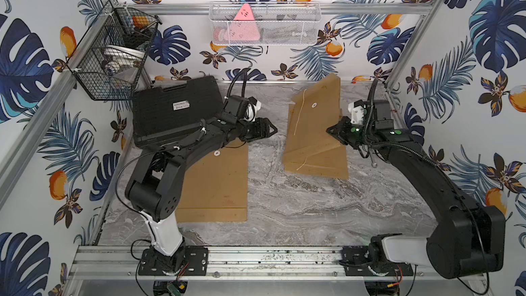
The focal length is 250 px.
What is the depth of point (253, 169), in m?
0.958
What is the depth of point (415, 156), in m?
0.539
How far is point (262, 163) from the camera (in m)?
0.971
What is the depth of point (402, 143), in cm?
57.6
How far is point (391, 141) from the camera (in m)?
0.580
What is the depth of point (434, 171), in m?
0.504
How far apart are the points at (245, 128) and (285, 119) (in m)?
0.358
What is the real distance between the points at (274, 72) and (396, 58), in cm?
56.7
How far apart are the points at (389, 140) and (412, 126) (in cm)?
64.1
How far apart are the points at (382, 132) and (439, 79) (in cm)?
51.9
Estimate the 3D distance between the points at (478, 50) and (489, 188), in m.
0.406
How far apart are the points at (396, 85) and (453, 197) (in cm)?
89.4
